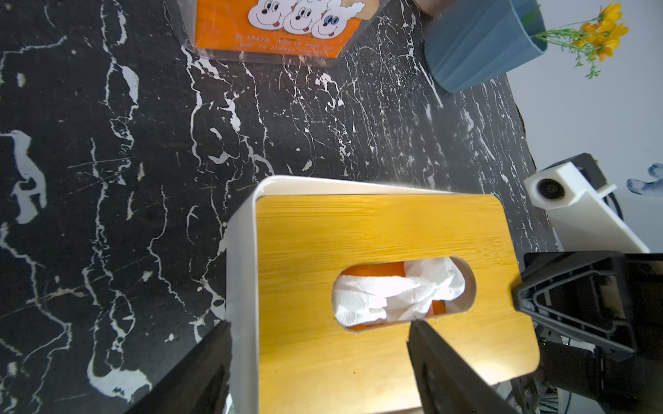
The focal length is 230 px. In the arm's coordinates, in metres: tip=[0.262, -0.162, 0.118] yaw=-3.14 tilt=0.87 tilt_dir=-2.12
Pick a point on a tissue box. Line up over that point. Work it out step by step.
Tissue box: pixel (305, 365)
Where the gripper would land: (289, 316)
Error right in the picture ≈ 0.010 m
Error up in the picture ≈ -0.024 m
Picture right, in the arm's axes = (cos(yaw), sin(yaw)) = (cos(-3.14), sin(-3.14)) = (-1.000, -0.002)
Picture up, in the arm's axes = (-sin(yaw), cos(yaw)) = (0.002, -1.000)
Move = error right × picture right + error up × picture up = 0.010 × (-1.000, -0.002) + (-0.024) × (0.002, -1.000) = (-0.010, 0.024) m
Goal = tip + move = (0.262, -0.162) + (-0.010, 0.024) = (0.252, -0.138) m
Distance to move = √((-0.010)² + 0.024²) = 0.026 m
Lined up to begin with (within 0.02 m)? 0.026 ≥ 0.02, so no
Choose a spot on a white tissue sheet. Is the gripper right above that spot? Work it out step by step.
White tissue sheet: pixel (390, 298)
Where the gripper would land: (289, 316)
Error right in the picture ≈ 0.069 m
Error up in the picture ≈ 0.004 m
Picture right, in the arm's axes = (cos(yaw), sin(yaw)) = (cos(-3.14), sin(-3.14)) = (-1.000, -0.002)
Picture up, in the arm's axes = (-sin(yaw), cos(yaw)) = (0.002, -1.000)
Move = error right × picture right + error up × picture up = 0.069 × (-1.000, -0.002) + 0.004 × (0.002, -1.000) = (-0.069, -0.004) m
Goal = tip + move = (0.262, -0.162) + (-0.069, -0.004) = (0.193, -0.166) m
Distance to move = √((-0.069)² + (-0.004)²) = 0.069 m
Lined up (within 0.02 m)? 0.069 ≥ 0.02, so no
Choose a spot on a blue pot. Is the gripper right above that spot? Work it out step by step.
Blue pot: pixel (477, 40)
Where the gripper would land: (289, 316)
Error right in the picture ≈ 0.257 m
Error up in the picture ≈ 0.299 m
Picture right, in the arm's axes = (cos(yaw), sin(yaw)) = (cos(-3.14), sin(-3.14)) = (-1.000, -0.002)
Picture up, in the arm's axes = (-sin(yaw), cos(yaw)) = (0.002, -1.000)
Move = error right × picture right + error up × picture up = 0.257 × (-1.000, -0.002) + 0.299 × (0.002, -1.000) = (-0.256, -0.300) m
Goal = tip + move = (0.262, -0.162) + (-0.256, -0.300) = (0.006, -0.462) m
Distance to move = √((-0.256)² + (-0.300)²) = 0.394 m
Lined up (within 0.02 m)? 0.394 ≥ 0.02, so no
